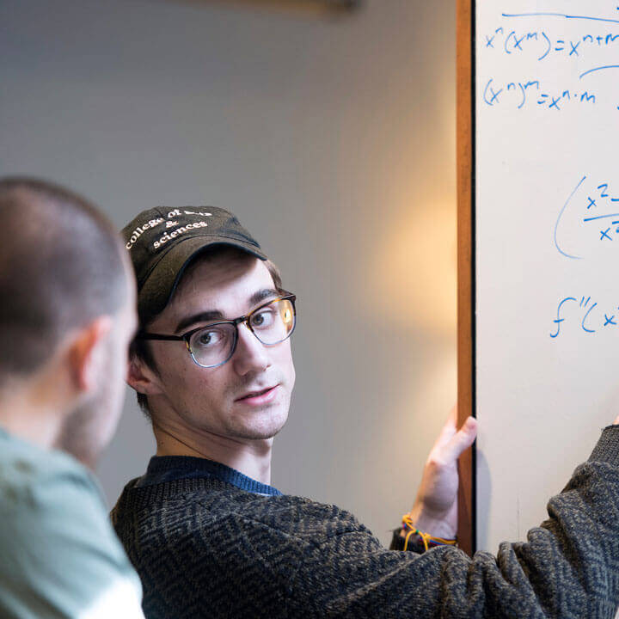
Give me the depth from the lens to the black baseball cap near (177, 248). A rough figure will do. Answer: 129 centimeters.
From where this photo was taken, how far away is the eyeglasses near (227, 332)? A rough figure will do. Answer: 132 centimeters.
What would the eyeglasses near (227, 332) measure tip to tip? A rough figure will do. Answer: 19 centimeters.
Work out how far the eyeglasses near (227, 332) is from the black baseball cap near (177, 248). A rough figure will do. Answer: 11 centimeters.
